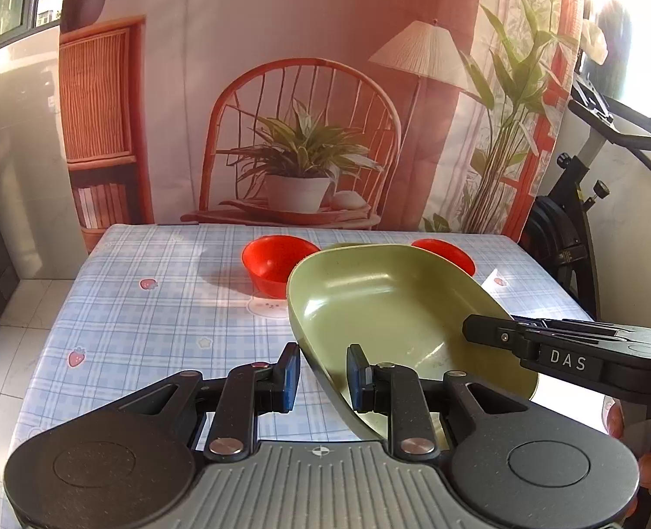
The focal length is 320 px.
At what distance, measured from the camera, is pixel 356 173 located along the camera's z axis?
2.312 ft

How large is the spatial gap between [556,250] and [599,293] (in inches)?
8.04

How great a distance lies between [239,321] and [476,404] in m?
0.38

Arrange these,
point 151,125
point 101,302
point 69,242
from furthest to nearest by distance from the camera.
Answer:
point 69,242 → point 151,125 → point 101,302

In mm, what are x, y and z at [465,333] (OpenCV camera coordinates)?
(91, 44, 194)

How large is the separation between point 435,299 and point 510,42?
0.74 m

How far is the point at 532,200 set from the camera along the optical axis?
2.751 ft

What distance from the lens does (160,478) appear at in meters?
0.04

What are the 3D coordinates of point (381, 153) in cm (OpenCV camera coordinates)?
(12.5, -24.6, 68.6)

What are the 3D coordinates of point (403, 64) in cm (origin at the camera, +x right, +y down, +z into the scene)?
(16.0, -40.8, 55.7)

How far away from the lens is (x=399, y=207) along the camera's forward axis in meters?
0.79

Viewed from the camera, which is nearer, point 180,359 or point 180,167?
point 180,359

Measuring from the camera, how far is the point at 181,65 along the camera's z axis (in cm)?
47.8

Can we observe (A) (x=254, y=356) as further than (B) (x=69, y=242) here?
No

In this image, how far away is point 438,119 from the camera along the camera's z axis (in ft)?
2.13

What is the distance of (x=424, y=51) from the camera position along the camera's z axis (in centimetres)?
54.4

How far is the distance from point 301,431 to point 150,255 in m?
0.38

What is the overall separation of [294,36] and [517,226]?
0.82 meters

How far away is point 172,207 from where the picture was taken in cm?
65.0

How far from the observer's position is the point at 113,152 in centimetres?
53.5

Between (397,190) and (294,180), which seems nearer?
(294,180)

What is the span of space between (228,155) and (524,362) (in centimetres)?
62.1

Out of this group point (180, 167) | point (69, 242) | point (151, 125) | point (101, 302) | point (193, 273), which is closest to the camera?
point (101, 302)
